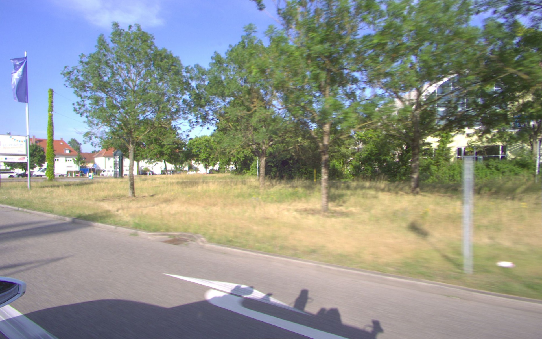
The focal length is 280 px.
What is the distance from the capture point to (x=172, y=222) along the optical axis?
25.9 ft

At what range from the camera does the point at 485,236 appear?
643 cm

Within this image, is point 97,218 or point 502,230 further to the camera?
point 97,218

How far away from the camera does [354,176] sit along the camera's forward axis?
30200mm

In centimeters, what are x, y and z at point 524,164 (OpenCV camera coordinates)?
(1968, -76, 2150)

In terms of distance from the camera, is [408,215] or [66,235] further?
[408,215]

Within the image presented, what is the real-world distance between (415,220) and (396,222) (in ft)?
2.45

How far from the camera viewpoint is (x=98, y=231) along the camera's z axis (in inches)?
296

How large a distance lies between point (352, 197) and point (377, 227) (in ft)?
16.4

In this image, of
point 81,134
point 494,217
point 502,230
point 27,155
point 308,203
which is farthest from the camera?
point 27,155

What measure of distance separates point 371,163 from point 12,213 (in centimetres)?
2657

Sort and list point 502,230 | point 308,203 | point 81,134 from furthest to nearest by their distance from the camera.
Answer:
point 81,134 → point 308,203 → point 502,230

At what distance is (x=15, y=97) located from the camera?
22.8m

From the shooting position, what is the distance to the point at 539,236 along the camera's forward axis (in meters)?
6.35

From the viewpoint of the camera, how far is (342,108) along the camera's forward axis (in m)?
7.50

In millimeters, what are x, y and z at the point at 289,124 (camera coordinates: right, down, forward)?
(1092, -2844, 16350)

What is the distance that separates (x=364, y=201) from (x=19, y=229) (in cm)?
1179

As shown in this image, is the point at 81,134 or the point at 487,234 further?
the point at 81,134

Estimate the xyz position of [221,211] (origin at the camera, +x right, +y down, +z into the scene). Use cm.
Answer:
(-187, 132, 1036)

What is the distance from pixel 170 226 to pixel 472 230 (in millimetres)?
6747

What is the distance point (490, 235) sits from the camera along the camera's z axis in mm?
6629

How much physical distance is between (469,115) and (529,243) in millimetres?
9220

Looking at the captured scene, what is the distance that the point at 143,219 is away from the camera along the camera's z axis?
8.59 m
